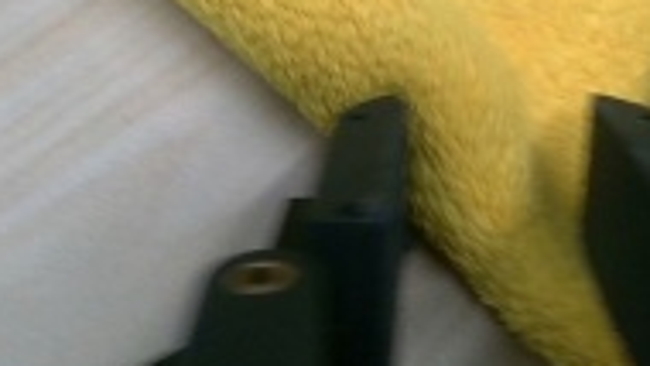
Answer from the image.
Depth-wise, of pixel 261,145 and pixel 610,183, the nearer is pixel 610,183.
The estimated depth of pixel 100,169 from the camera is 12.0 centimeters.
The distance between the lens and pixel 237,292 is 6.6 centimeters.
Pixel 391,70 is more remote from the camera than pixel 354,268 by 2.7 centimeters.
From where the picture was taken, pixel 634,217 is about 7.7 centimeters away.
